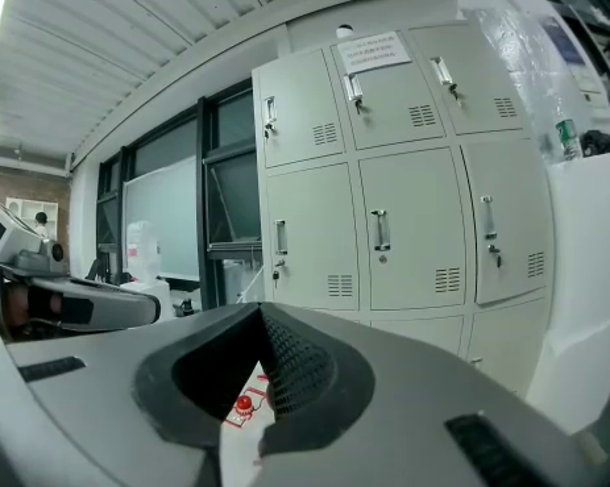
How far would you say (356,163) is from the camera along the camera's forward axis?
542mm

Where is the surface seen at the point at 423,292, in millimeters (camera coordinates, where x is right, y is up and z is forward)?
(323, -140, 527)

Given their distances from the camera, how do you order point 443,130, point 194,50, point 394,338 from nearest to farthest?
point 394,338 < point 443,130 < point 194,50

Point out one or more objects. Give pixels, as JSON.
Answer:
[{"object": "white slab", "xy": [597, 274]}]

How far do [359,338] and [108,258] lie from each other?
381.7 centimetres

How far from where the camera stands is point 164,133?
6.021 feet

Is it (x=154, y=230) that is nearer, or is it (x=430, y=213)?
(x=430, y=213)

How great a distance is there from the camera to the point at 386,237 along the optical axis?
54.2 centimetres

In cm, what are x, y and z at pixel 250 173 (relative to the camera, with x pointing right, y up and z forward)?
(-43.9, 58.2, 152.4)

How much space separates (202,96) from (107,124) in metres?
1.62

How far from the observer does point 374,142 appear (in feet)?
1.71

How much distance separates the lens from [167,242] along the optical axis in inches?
71.67

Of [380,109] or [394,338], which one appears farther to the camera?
[380,109]

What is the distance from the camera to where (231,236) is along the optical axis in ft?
5.49

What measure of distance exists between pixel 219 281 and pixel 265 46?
2.06 meters

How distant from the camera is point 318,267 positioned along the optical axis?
1.965 ft

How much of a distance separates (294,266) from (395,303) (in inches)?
12.14

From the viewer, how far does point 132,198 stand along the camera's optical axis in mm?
2013
